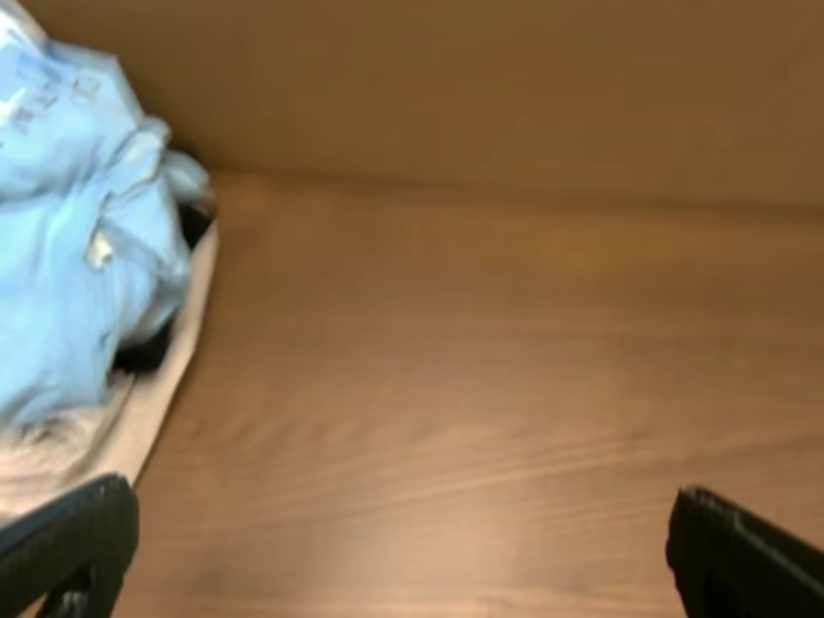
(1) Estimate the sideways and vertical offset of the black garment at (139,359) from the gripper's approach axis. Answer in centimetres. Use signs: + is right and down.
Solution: (-17.0, 11.1)
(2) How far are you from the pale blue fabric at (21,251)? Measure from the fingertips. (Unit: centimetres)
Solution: 29.7
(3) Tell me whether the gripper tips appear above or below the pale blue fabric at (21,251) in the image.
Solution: below
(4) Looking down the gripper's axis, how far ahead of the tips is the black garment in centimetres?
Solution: 23.2
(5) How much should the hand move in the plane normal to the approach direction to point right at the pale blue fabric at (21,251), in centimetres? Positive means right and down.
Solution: (-20.8, 3.0)
